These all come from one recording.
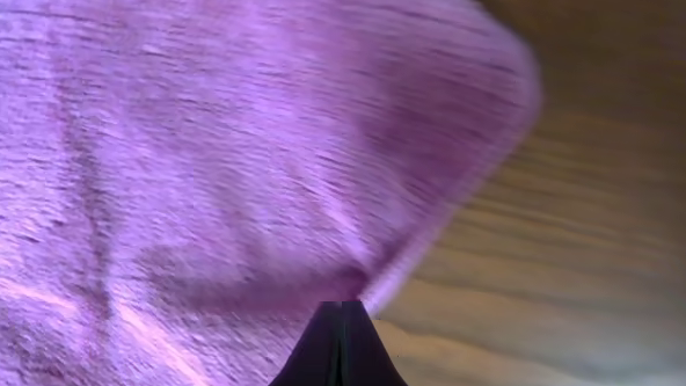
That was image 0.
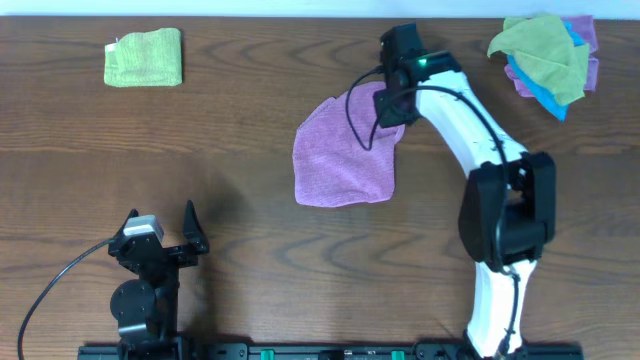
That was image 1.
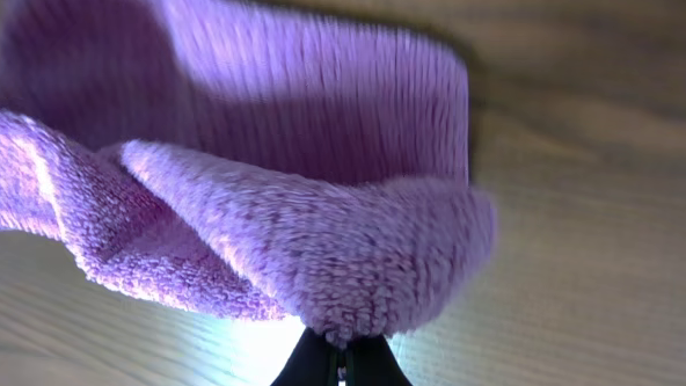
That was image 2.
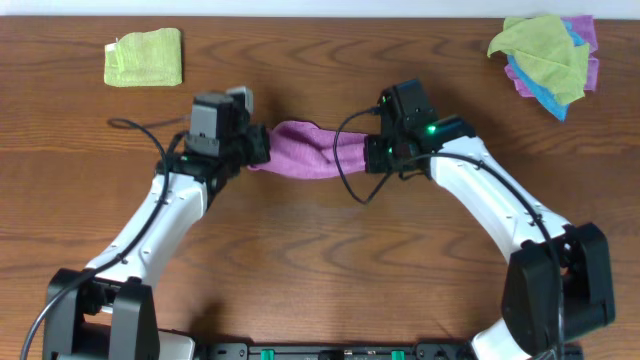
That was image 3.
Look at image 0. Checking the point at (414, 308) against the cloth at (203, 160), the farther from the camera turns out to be the point at (414, 308).
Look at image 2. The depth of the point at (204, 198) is 0.117 m.
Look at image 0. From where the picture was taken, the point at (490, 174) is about 0.161 m away.
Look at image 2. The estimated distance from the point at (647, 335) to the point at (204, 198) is 0.188 m.
